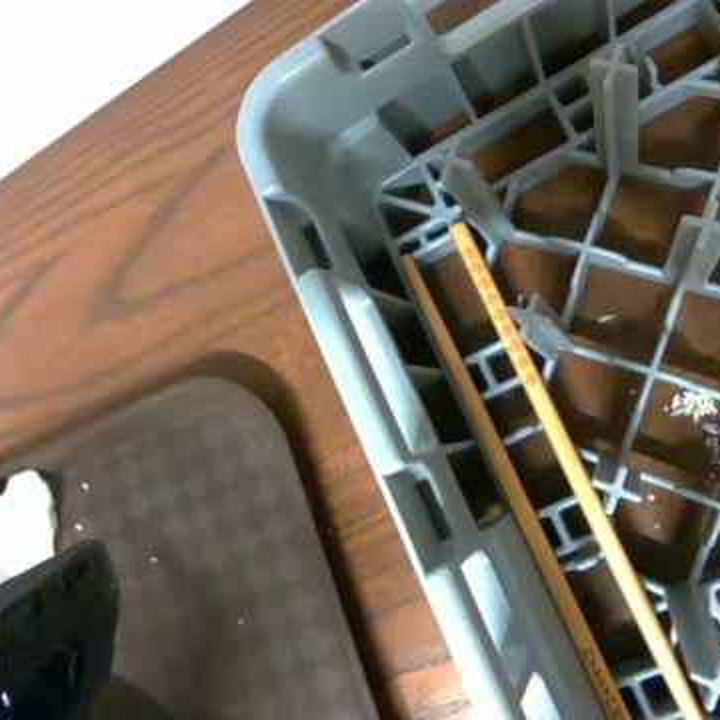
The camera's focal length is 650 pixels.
### How far off is the grey rack at [375, 113] from whoever took this picture?
0.240 metres

### Is moving up or moving down in the wrist cam view what aims the gripper at the grey rack at [375, 113]?
up

### Tell me the gap between the fingertips and the brown tray at [175, 481].
0.257 metres

### Does the grey rack at [375, 113] appear on the left or right relative to the tool tip?
left

